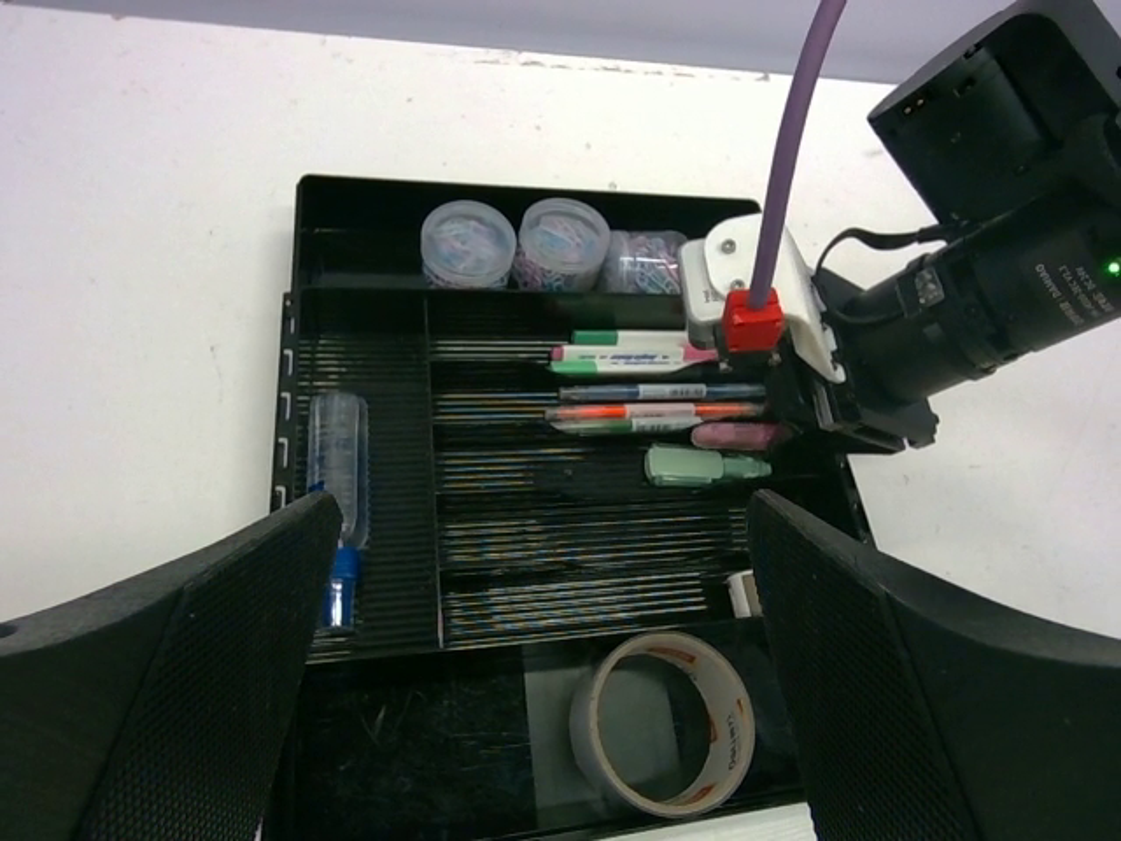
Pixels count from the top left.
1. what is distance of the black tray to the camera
0.396 meters
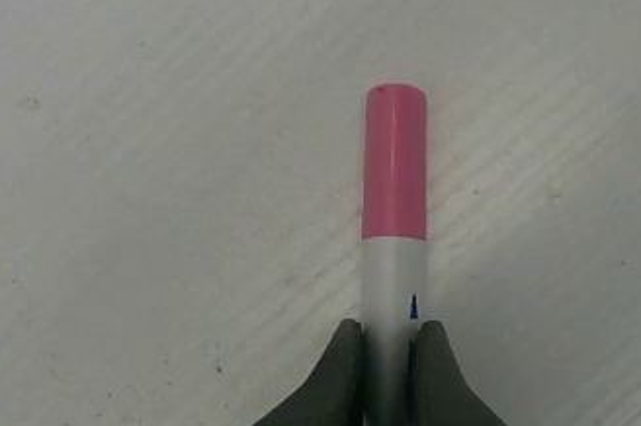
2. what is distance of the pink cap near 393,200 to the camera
0.146 meters
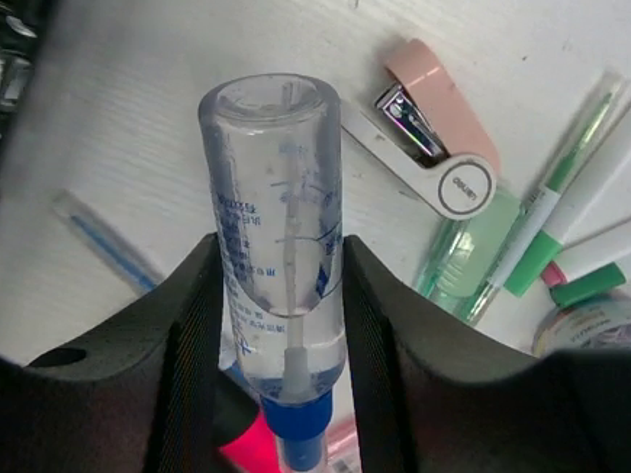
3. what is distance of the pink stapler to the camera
0.211 meters
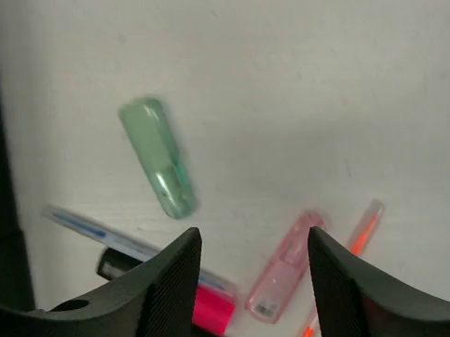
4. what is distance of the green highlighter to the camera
0.244 meters
